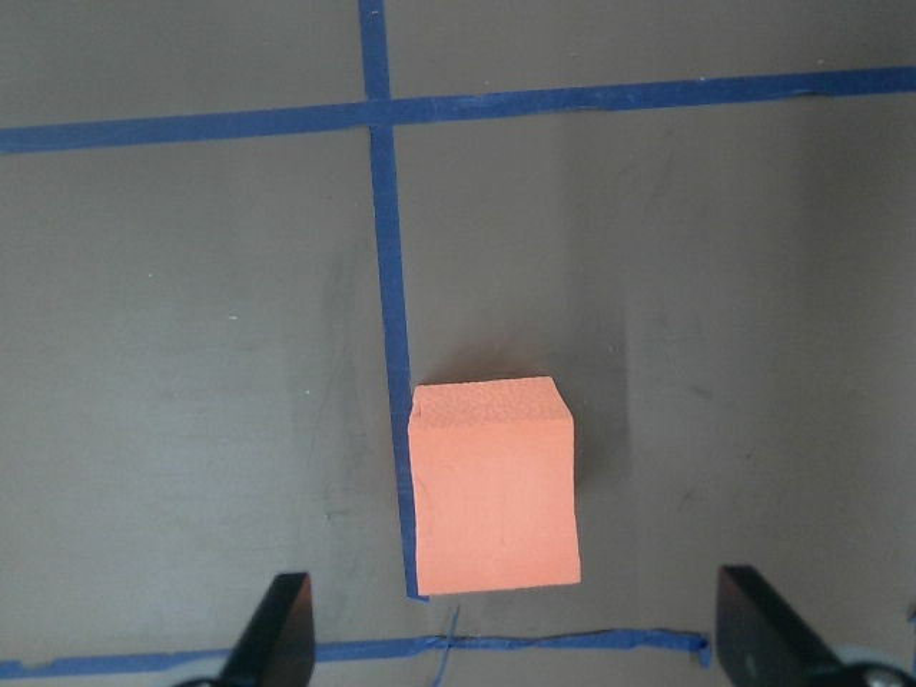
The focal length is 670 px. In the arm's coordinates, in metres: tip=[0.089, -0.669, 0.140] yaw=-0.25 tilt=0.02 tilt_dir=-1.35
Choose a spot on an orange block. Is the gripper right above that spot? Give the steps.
Orange block: at (491, 442)
Where the gripper would land: (493, 480)
Error right in the image ~ 0.000 m
Error up in the image ~ 0.013 m
Image right, in the arm's axes = (cos(yaw), sin(yaw)) = (cos(-0.25), sin(-0.25)) = (0.969, -0.247)
Image up, in the arm's axes = (-sin(yaw), cos(yaw)) = (0.247, 0.969)
Move = error right * image right + error up * image up = 0.000 * (0.969, -0.247) + 0.013 * (0.247, 0.969) = (0.003, 0.013) m
New position = tip + move = (0.089, -0.669) + (0.003, 0.013) = (0.092, -0.656) m
Length of the move = sqrt(0.003**2 + 0.013**2) = 0.013 m
Lined up (within 0.02 m)? 0.013 < 0.02, so yes
